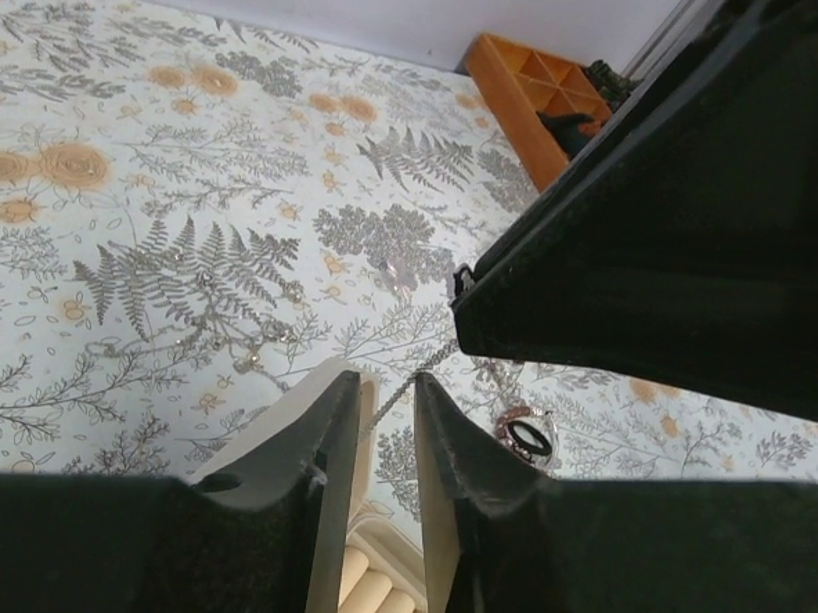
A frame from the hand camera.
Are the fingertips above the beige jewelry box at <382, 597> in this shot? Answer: Yes.
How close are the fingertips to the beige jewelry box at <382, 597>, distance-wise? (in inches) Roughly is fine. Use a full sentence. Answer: Distance from the claw tips to the beige jewelry box at <382, 597> is estimated at 7 inches.
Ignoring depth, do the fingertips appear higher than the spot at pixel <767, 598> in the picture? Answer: Yes.
